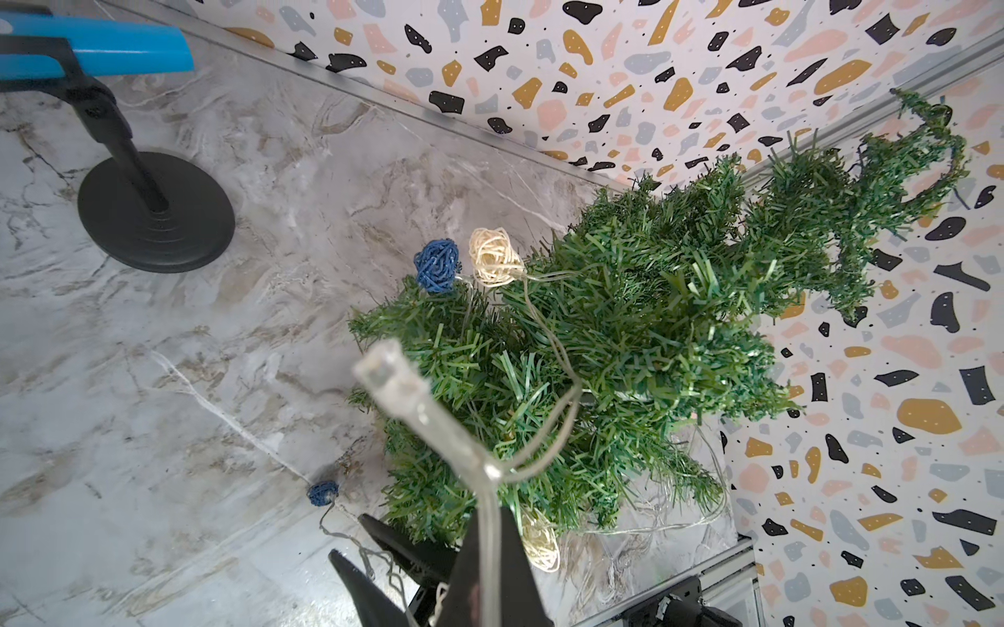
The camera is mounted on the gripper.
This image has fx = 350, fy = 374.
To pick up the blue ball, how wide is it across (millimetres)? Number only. 24
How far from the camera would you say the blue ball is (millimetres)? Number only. 195
